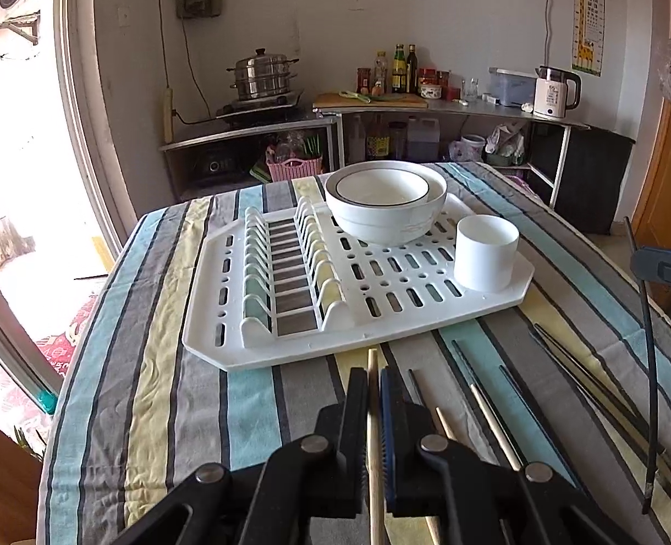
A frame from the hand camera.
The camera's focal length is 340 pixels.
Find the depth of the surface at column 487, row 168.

66.2 cm

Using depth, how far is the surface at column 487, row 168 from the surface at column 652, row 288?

148.4 cm

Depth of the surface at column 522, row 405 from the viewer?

23.7 cm

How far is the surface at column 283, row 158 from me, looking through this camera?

130.4 cm

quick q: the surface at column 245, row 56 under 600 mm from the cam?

No

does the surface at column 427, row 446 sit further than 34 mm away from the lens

Yes

